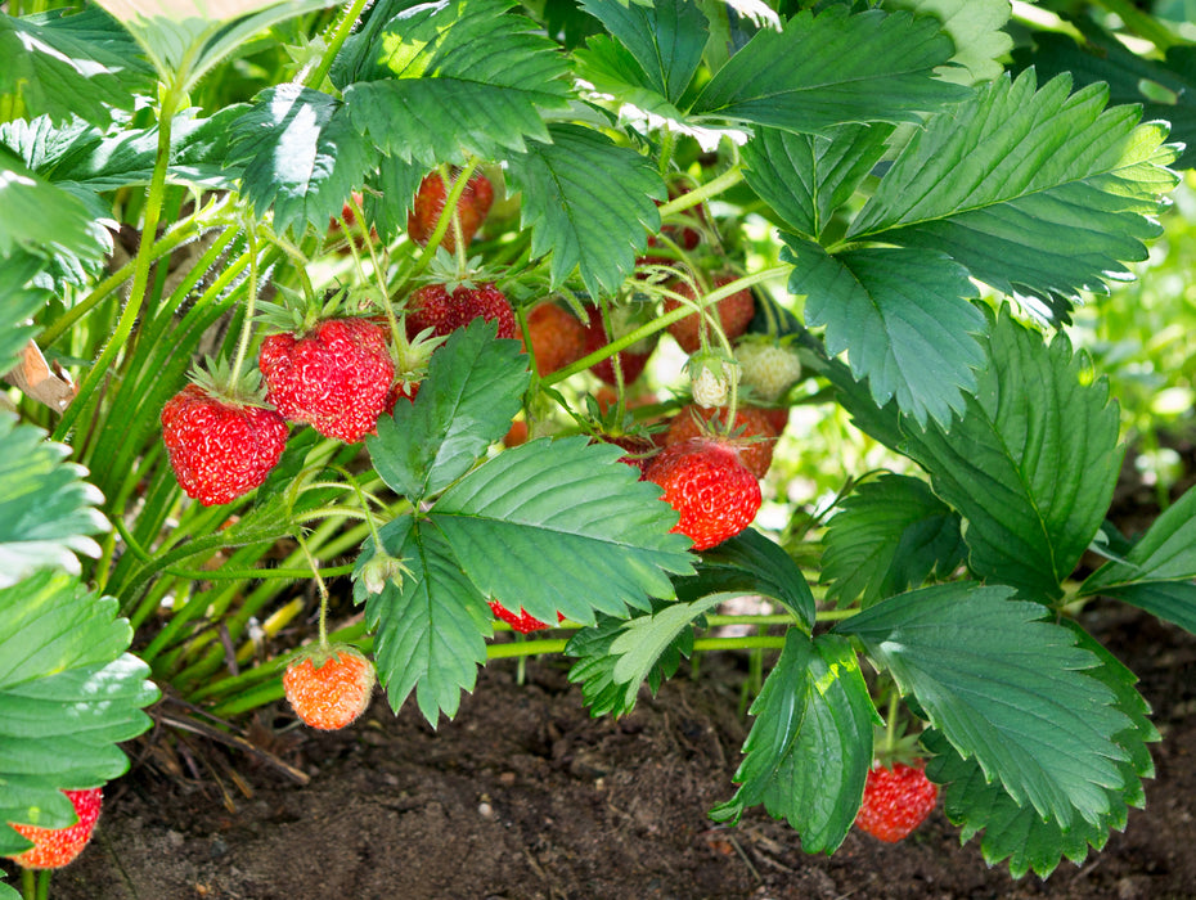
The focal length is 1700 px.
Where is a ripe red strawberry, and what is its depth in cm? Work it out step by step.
Pixel: (331, 376)
Endpoints: (257, 363), (390, 386)
Span in pixels = sqrt((390 - 257)^2 + (386 - 363)^2) = 135 px
Real span ≈ 3.3 cm
Distance from the camera = focal length * real span / span in pixels = 1700 * 3.3 / 135 = 41.6 cm
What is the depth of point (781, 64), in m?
0.44
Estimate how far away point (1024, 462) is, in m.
0.52
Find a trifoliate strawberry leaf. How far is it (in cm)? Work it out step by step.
Pixel: (1028, 192)
Endpoints: (866, 205), (1174, 181)
Span in pixels = sqrt((1174 - 866)^2 + (205 - 181)^2) = 309 px
Real span ≈ 8.4 cm
Distance from the camera = focal length * real span / span in pixels = 1700 * 8.4 / 309 = 46.2 cm
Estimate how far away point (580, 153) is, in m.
0.43
